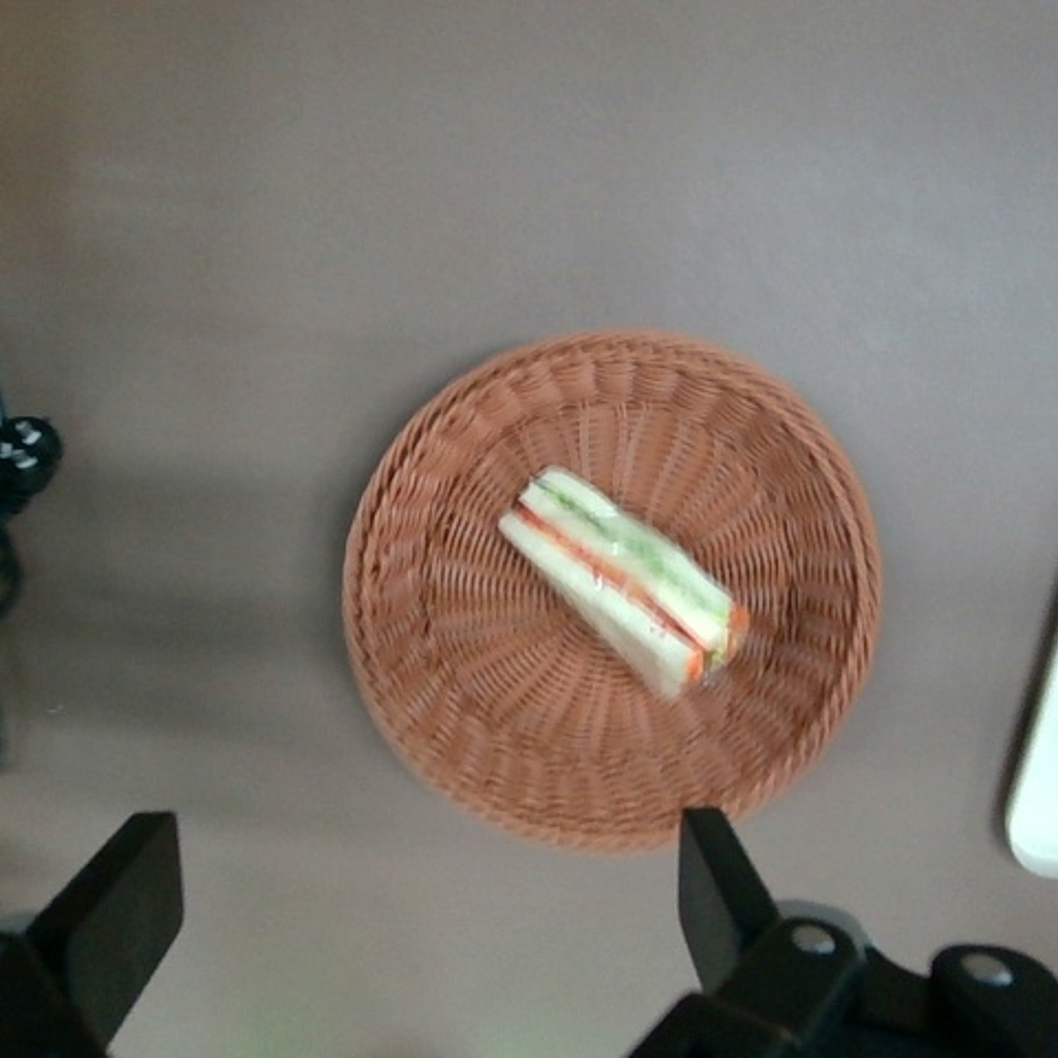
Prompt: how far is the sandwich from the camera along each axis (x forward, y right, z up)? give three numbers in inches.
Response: (16.8, 1.7, -0.8)

